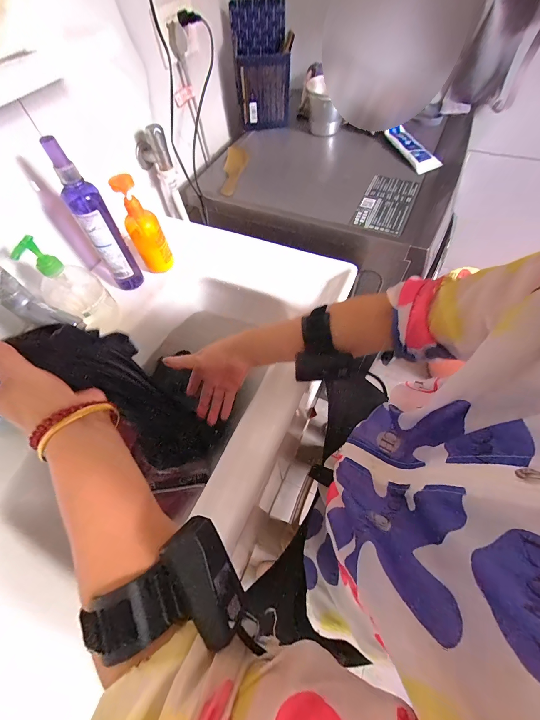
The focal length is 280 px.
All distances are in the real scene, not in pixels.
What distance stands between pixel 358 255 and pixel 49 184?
53.5 centimetres

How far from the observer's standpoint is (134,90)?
1.681 feet

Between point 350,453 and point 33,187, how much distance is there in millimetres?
596

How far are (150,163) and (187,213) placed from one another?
0.11 meters

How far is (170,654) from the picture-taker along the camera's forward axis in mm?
164

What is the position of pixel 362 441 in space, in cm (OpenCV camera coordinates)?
(11.5, 10.1, 34.4)

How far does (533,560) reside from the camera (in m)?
0.14

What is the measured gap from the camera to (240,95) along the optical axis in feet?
2.24

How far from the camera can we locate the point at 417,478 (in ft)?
0.83

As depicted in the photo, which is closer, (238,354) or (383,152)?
(238,354)

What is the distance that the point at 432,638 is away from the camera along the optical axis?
149mm

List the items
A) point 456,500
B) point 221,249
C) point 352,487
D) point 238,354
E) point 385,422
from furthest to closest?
point 221,249
point 238,354
point 385,422
point 352,487
point 456,500

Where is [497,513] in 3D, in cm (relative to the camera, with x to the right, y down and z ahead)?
(13.8, 9.3, 16.8)

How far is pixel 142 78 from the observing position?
0.51m

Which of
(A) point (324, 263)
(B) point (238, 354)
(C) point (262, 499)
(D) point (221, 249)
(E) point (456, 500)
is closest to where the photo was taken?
(E) point (456, 500)

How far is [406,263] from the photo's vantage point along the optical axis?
51.4 centimetres

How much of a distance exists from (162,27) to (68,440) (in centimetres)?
74.5

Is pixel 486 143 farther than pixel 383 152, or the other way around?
pixel 486 143

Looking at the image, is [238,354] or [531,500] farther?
[238,354]

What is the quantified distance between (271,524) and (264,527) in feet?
0.09

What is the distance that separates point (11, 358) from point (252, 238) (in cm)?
45.0

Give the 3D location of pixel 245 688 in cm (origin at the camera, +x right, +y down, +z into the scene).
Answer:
(-1.4, 19.1, 16.0)

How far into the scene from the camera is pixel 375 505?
27.0 centimetres
